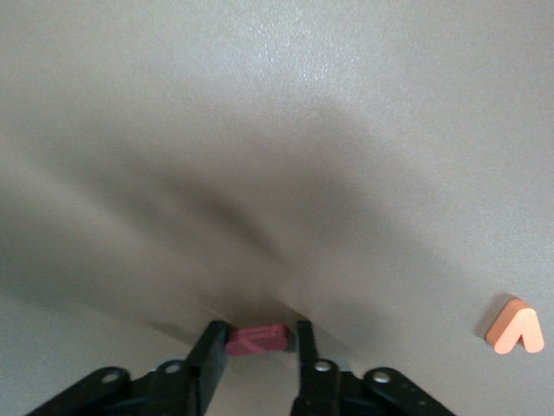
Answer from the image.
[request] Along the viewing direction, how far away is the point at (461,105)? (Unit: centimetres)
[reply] Around 12.7 centimetres.
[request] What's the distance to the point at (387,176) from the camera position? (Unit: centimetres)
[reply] Approximately 13.4 centimetres.
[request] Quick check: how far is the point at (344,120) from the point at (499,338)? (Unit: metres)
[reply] I'd say 0.121 metres.
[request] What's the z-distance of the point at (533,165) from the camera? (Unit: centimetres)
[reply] The camera is 13.4 centimetres from the point at (533,165).
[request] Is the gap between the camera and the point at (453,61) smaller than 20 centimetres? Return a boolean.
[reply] True
